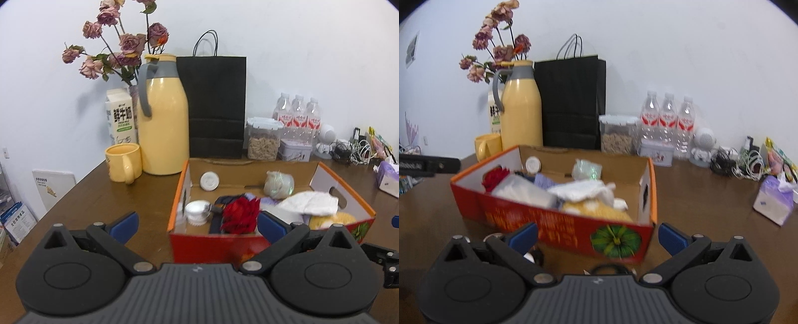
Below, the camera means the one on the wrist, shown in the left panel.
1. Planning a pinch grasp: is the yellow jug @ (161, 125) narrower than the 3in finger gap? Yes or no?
No
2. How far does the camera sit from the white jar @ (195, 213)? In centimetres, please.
29.9cm
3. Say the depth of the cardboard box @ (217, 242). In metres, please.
0.196m
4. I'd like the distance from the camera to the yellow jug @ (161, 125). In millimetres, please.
432mm
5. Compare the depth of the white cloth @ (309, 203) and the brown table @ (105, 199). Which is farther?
The brown table
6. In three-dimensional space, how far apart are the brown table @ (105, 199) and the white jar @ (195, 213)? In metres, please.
0.218m
